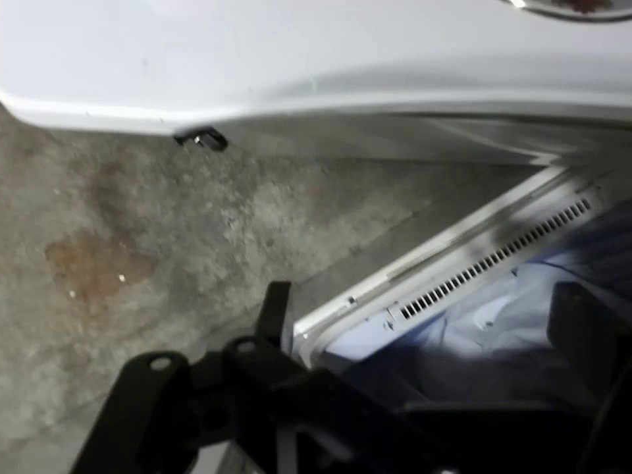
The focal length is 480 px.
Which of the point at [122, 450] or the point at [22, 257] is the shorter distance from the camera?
the point at [122, 450]
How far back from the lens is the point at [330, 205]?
111.4 centimeters
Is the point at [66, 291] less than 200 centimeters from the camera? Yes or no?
yes
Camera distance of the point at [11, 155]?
114.9 centimeters
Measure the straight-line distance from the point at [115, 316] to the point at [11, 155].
44.3 centimeters
